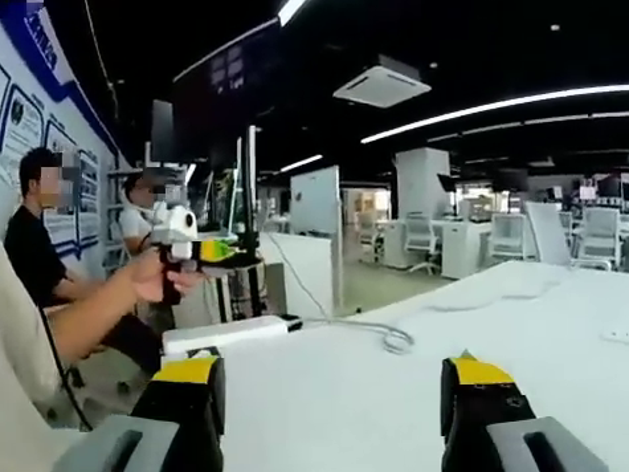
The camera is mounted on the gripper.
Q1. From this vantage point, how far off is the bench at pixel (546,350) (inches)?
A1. roughly 11.4 inches

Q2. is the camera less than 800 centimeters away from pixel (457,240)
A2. yes

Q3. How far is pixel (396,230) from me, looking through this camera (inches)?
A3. roughly 167.0 inches

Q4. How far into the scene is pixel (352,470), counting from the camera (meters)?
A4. roughly 0.170 meters

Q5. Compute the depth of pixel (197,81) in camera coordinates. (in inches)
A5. roughly 36.4 inches

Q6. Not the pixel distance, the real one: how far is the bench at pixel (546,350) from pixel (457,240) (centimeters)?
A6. roughly 335.5 centimeters

